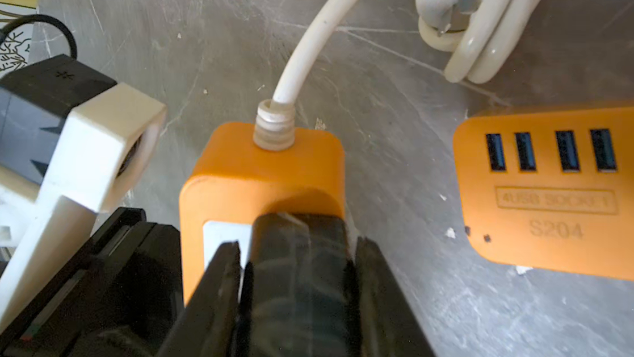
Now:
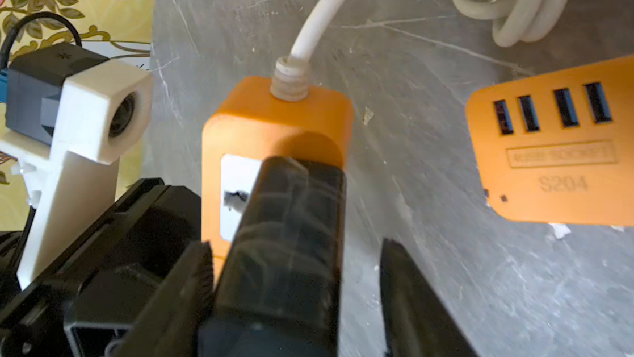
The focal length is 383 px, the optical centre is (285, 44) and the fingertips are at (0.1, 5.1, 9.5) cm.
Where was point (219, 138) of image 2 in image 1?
[200, 202]
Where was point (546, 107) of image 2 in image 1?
[546, 148]
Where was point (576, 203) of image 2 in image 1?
[568, 250]
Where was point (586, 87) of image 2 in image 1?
[592, 132]
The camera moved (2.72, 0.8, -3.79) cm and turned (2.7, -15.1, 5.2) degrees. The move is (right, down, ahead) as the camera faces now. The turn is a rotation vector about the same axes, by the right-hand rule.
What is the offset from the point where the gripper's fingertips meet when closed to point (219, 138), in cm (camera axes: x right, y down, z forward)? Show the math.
Match in image 1: (200, 202)
Lens distortion: small
Corrected for the turn = (200, 202) rotated by (-2.7, 15.1, -5.2) degrees = (317, 223)
Parallax in x = 317 - 219 = 98 px
Pixels from centre = 317 - 285 = 32 px
Depth = (focal length * move right - pixels from centre * move ahead) / parallax = (383 * 2.72 - 32 * (-3.79)) / 98 = (1041.76 - (-121.28)) / 98 = 1163.04 / 98 = 11.9 cm
Right of the camera ≈ -2.1 cm
Down from the camera ≈ 2.7 cm
Offset = (right, down, depth) - fingertips = (-2.1, 2.7, 11.9) - (0.1, 5.1, 9.5) = (-2.2, -2.4, 2.4) cm
If I closed now, would that point be between the fingertips? no
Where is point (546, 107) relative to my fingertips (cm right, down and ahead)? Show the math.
Match in image 1: (546, 148)
Lens distortion: small
Corrected for the turn = (546, 148) rotated by (-2.7, 15.1, -5.2) degrees = (751, 163)
Parallax in x = 751 - 546 = 205 px
Pixels from centre = 751 - 285 = 466 px
Depth = (focal length * move right - pixels from centre * move ahead) / parallax = (383 * 2.72 - 466 * (-3.79)) / 205 = (1041.76 - (-1766.14)) / 205 = 2807.9 / 205 = 13.7 cm
Right of the camera ≈ 9.3 cm
Down from the camera ≈ 2.1 cm
Offset = (right, down, depth) - fingertips = (9.3, 2.1, 13.7) - (0.1, 5.1, 9.5) = (9.2, -3.0, 4.2) cm
If I closed now, would that point be between the fingertips? no
